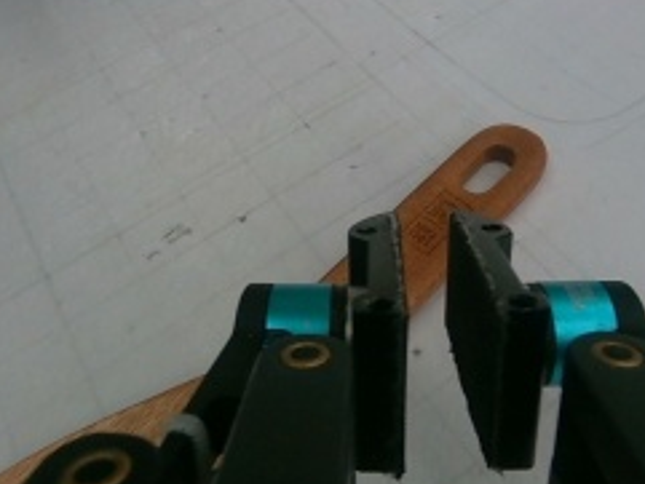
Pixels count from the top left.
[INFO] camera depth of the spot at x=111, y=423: 14.0 cm
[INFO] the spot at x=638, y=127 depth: 17.5 cm
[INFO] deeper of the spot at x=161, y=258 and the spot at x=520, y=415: The spot at x=161, y=258
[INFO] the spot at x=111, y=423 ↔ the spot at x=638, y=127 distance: 17.2 cm
